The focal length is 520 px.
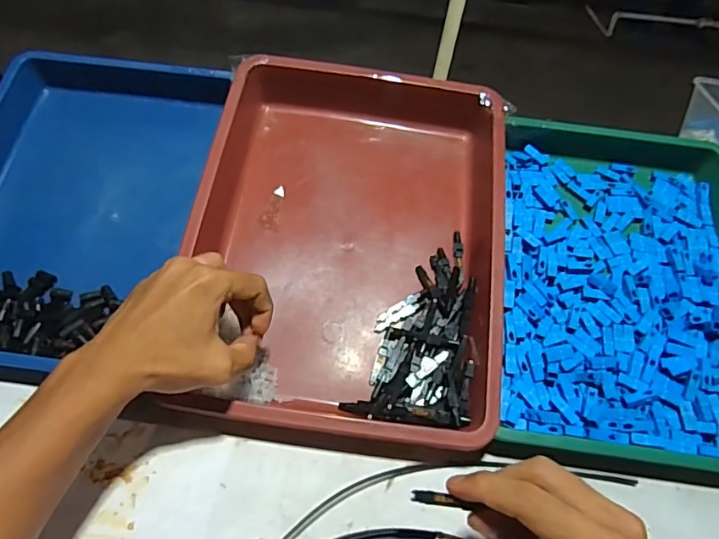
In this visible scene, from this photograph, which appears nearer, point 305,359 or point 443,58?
point 305,359

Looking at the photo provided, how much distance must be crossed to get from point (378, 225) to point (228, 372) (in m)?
0.224

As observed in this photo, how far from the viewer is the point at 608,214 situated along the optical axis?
51.8 centimetres

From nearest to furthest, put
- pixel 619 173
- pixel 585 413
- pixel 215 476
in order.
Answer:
pixel 215 476 < pixel 585 413 < pixel 619 173

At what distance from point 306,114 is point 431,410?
0.333 meters

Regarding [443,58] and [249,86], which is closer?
[249,86]

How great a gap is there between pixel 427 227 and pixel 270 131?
19.1 centimetres

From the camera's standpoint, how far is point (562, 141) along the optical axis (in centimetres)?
53.8

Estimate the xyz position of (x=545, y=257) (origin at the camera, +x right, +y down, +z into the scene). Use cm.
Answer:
(17.3, -1.1, 48.8)

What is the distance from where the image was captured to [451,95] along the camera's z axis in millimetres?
528

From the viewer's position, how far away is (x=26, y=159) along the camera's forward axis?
1.718 feet

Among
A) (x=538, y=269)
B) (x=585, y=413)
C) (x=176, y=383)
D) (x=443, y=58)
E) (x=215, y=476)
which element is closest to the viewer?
(x=176, y=383)

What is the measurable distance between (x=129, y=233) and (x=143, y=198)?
3.7cm

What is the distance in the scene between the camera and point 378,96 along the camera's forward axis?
55.1 cm

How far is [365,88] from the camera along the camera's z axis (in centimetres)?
54.9

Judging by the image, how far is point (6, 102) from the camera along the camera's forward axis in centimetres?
51.3

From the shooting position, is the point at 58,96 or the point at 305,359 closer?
the point at 305,359

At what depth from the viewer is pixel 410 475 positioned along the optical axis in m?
0.397

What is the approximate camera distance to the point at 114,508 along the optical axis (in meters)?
0.354

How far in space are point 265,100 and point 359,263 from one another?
208mm

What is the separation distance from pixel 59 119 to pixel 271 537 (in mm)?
461

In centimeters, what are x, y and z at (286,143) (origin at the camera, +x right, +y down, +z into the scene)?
(-7.6, -13.0, 53.9)

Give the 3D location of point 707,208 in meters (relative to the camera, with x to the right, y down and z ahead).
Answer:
(0.341, -0.059, 0.516)
